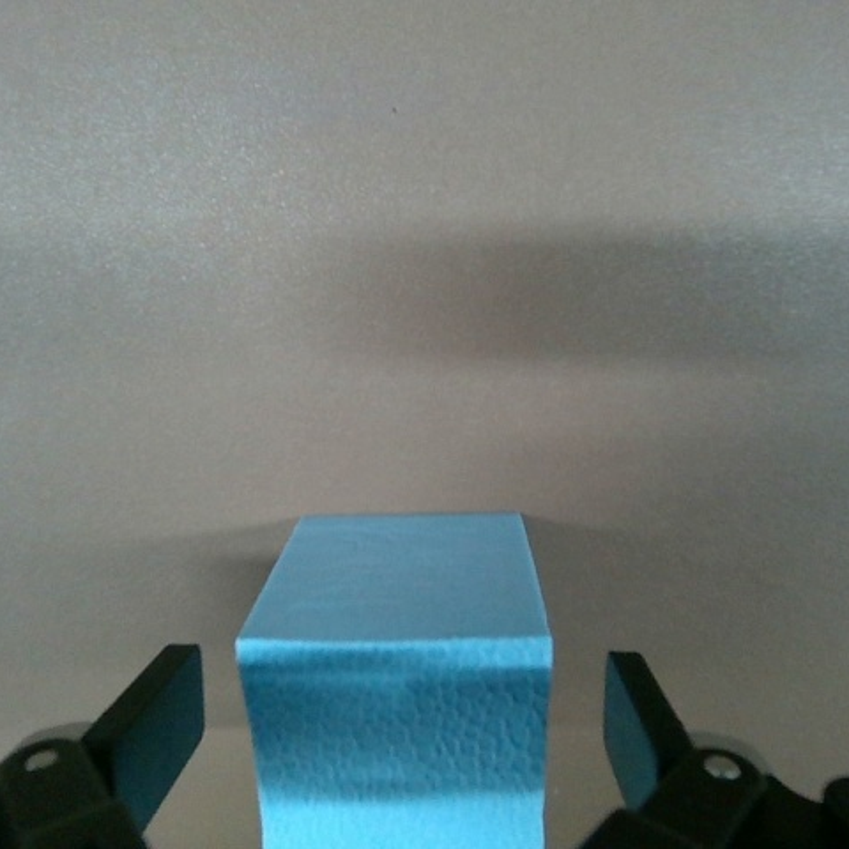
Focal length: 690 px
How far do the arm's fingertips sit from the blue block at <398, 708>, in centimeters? 4.1 cm
